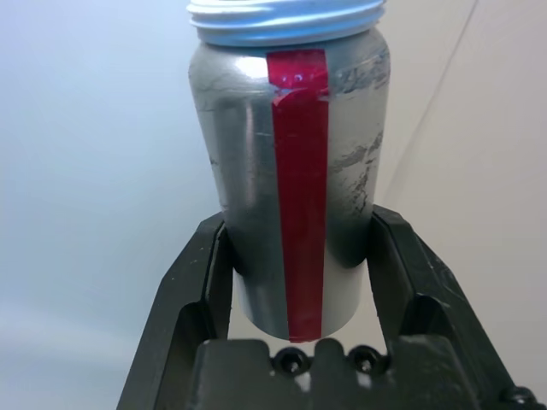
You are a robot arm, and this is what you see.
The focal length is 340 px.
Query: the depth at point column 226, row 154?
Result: Close to 0.082 m.
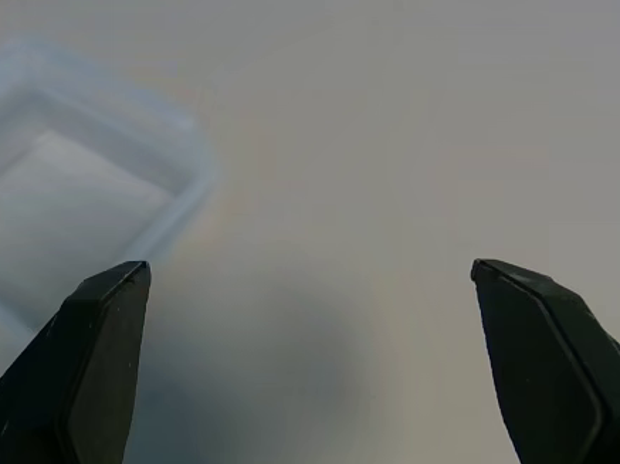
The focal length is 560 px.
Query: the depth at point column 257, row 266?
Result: Close to 0.242 m.
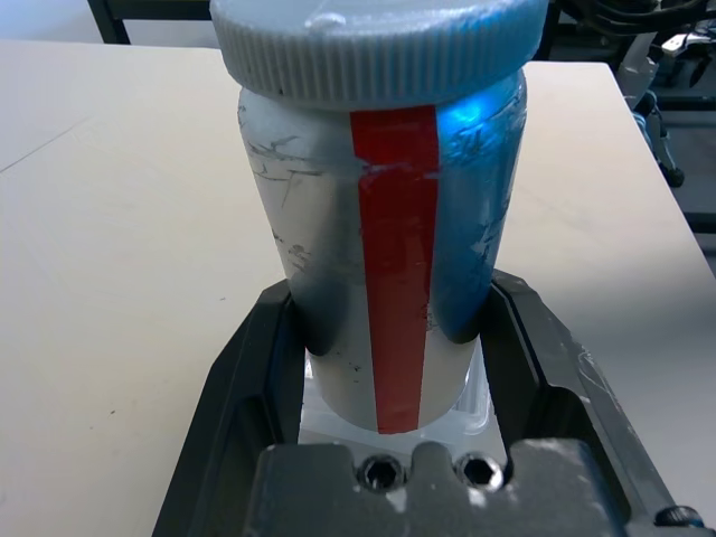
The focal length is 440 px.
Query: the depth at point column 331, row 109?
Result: Close to 0.060 m.
